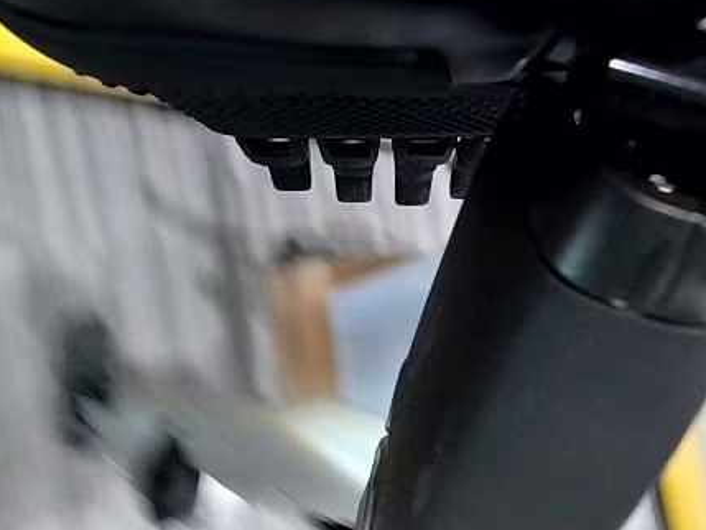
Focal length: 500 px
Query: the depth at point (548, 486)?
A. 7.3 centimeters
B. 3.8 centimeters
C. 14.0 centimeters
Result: A.
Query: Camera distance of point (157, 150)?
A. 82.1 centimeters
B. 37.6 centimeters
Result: A.
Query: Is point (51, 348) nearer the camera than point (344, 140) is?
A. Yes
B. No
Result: B.
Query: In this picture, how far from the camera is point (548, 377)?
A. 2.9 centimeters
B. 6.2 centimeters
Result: B.
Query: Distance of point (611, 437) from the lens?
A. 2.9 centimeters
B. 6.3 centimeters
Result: B.
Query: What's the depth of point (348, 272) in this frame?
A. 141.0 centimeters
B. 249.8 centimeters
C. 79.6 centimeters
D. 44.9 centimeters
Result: C.
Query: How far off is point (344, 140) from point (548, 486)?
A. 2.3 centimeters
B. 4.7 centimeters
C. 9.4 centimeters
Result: C.
